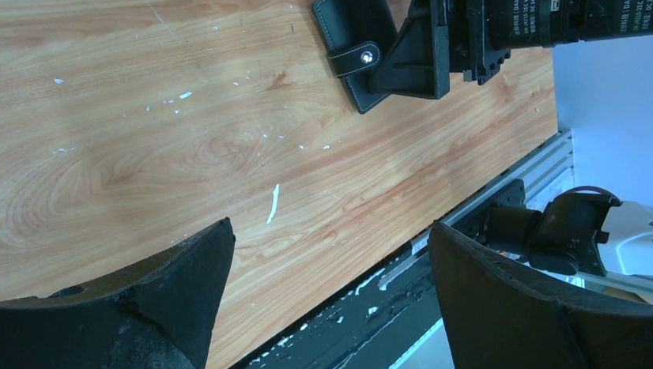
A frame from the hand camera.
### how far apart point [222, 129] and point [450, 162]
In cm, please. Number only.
28.4

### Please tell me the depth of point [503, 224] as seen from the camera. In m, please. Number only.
0.439

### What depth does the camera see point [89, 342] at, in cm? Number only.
6.1

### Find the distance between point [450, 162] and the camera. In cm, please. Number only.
42.1

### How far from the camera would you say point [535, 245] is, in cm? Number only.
39.4

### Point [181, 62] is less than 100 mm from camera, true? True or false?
False

